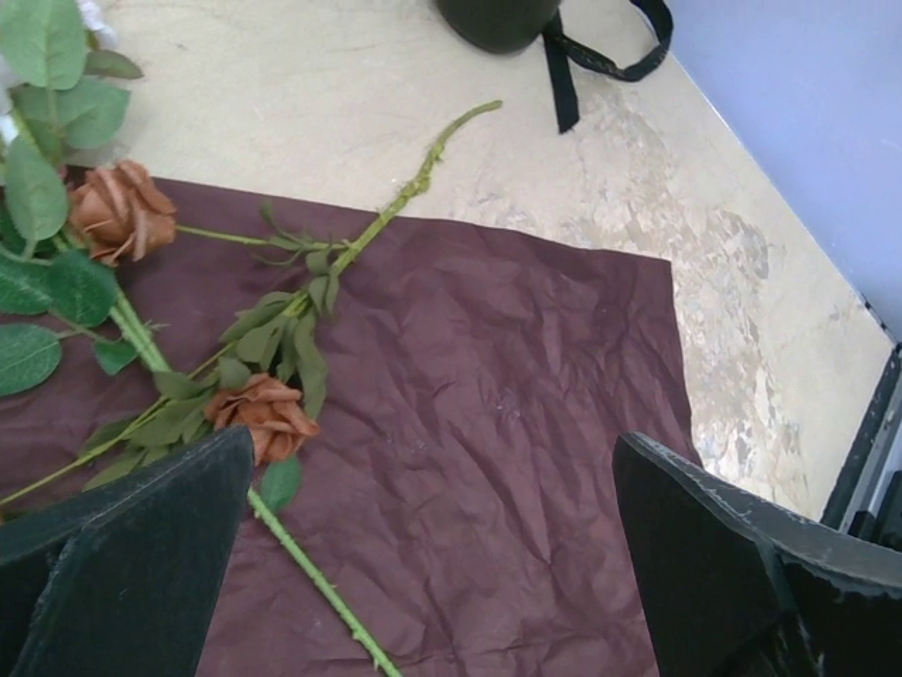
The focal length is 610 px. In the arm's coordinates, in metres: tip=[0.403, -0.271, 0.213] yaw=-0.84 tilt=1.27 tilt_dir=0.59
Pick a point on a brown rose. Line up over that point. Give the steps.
Brown rose: pixel (123, 215)
Where the gripper would land: (284, 521)
Gap right in the image ≈ -0.095 m
Gap up in the image ≈ 0.117 m
Image right, in the arm's axes = (cos(yaw), sin(yaw)) = (cos(-0.84), sin(-0.84)) = (0.667, -0.745)
Image up, in the arm's axes = (-sin(yaw), cos(yaw)) = (0.745, 0.667)
Move = gap right · image right + gap up · image up = -0.095 · (0.667, -0.745) + 0.117 · (0.745, 0.667) = (0.024, 0.149) m
New position = tip + move = (0.403, -0.271) + (0.024, 0.149) = (0.427, -0.122) m
Length of the move = √(0.024² + 0.149²) = 0.151 m
Lined up before the move (within 0.02 m)? 0.151 ≥ 0.02, so no
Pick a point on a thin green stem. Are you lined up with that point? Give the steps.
Thin green stem: pixel (265, 514)
Where the gripper would land: (284, 521)
Gap right in the image ≈ -0.011 m
Gap up in the image ≈ 0.002 m
Image right, in the arm's axes = (cos(yaw), sin(yaw)) = (cos(-0.84), sin(-0.84)) = (0.667, -0.745)
Image up, in the arm's axes = (-sin(yaw), cos(yaw)) = (0.745, 0.667)
Move = gap right · image right + gap up · image up = -0.011 · (0.667, -0.745) + 0.002 · (0.745, 0.667) = (-0.006, 0.010) m
New position = tip + move = (0.403, -0.271) + (-0.006, 0.010) = (0.397, -0.261) m
Length of the move = √((-0.006)² + 0.010²) = 0.012 m
Lined up (within 0.02 m)? 0.012 < 0.02, so yes
